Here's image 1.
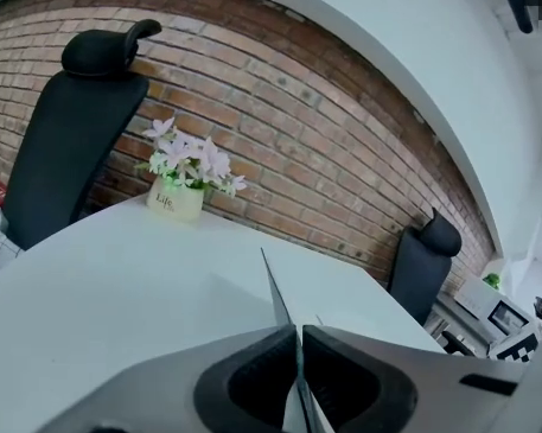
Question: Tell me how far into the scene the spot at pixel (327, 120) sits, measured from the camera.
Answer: Approximately 0.544 m.

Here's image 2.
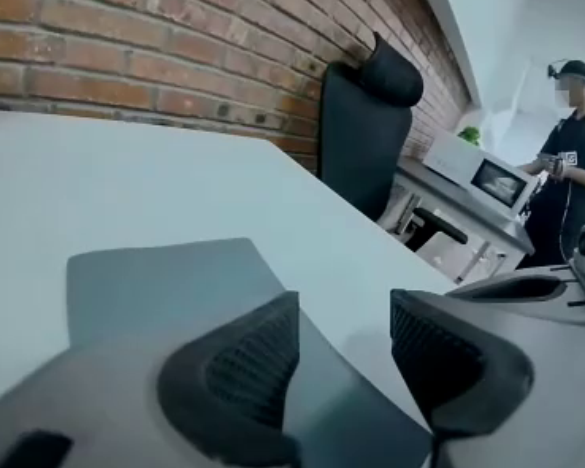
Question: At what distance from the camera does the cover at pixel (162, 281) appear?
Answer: Approximately 0.179 m.

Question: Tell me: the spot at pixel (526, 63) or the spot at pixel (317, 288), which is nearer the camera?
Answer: The spot at pixel (317, 288).

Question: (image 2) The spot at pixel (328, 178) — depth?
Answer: Approximately 0.657 m.

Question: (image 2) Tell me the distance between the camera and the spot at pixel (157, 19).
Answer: Approximately 0.310 m.

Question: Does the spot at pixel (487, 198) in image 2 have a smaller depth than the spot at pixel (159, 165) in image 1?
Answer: No.

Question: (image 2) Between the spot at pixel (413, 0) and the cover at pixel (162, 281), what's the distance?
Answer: Approximately 1.090 m.

